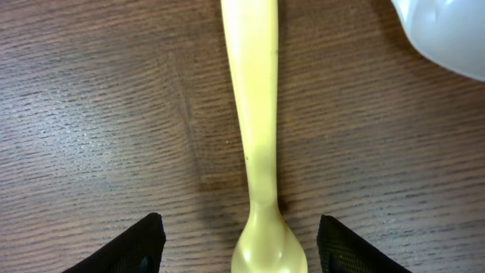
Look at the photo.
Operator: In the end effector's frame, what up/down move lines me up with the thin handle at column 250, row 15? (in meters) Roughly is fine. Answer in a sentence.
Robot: For the arm to point straight at the thin handle at column 250, row 15, its up/down shift in the end effector's frame is 0.07 m up.
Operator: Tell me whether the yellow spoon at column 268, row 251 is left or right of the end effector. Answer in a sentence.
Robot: Relative to the end effector, the yellow spoon at column 268, row 251 falls on the right.
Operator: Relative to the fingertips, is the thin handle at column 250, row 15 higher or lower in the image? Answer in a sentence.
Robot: In the image, the thin handle at column 250, row 15 appears higher than the fingertips.
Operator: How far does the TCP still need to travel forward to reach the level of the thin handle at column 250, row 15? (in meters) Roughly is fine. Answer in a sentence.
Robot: Along the gripper's pointing direction, the thin handle at column 250, row 15 lies ahead of the fingertips by 0.03 m.
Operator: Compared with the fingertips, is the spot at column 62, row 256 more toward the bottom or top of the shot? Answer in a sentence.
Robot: The spot at column 62, row 256 is closer to the bottom edge than the fingertips.
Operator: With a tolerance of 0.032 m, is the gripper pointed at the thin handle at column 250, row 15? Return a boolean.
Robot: False
